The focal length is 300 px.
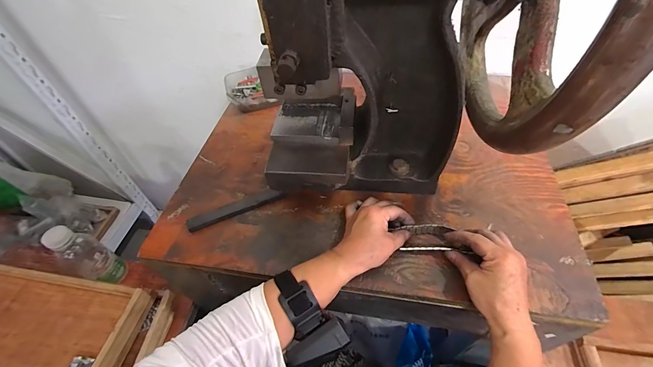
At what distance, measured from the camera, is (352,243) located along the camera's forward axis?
1.176ft

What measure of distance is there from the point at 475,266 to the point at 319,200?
22.8 centimetres

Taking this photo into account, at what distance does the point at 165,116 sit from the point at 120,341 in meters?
0.786

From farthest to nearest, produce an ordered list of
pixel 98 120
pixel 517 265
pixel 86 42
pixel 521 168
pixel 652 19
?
pixel 98 120 → pixel 86 42 → pixel 521 168 → pixel 517 265 → pixel 652 19

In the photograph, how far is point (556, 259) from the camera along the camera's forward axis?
380mm

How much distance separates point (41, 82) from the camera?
756 mm

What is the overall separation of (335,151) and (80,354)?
50.5 cm

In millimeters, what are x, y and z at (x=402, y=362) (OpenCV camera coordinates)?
(164, 385, 650)

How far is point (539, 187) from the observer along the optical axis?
17.79 inches

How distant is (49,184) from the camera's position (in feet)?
3.432

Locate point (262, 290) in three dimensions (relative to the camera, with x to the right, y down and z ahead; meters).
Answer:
(-0.073, 0.121, 0.341)

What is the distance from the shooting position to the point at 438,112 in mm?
392

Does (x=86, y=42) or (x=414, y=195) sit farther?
(x=86, y=42)

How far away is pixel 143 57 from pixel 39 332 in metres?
0.780

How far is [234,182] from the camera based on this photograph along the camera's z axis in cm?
51.5

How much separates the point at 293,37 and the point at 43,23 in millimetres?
849

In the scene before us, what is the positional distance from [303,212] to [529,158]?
36.8 cm

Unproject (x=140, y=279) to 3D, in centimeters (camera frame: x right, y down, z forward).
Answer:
(-39.4, 20.4, 63.8)

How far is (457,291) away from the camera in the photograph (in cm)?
36.4

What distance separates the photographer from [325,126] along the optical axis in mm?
434

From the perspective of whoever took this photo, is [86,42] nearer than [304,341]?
No

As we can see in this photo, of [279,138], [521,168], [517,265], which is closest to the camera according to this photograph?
[517,265]

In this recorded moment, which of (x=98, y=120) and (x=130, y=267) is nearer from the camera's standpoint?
(x=130, y=267)
